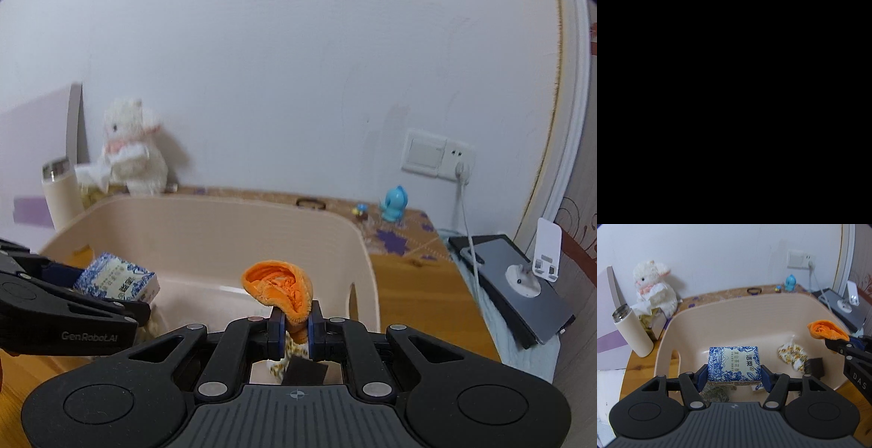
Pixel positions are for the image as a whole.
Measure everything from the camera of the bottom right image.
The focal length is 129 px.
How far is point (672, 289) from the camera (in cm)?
42.9
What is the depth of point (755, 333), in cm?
29.3
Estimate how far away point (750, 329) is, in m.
0.284
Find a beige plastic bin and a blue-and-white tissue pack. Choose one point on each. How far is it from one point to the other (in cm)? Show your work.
Beige plastic bin: at (769, 313), depth ≈ 26.3 cm
Blue-and-white tissue pack: at (734, 364), depth ≈ 14.4 cm
Offset in the image plane ≈ 10.8 cm
Depth offset = 26.3 − 14.4 = 11.9 cm
Distance = √(offset in the image plane² + depth offset²) = √(10.8² + 11.9²) = 16.1 cm
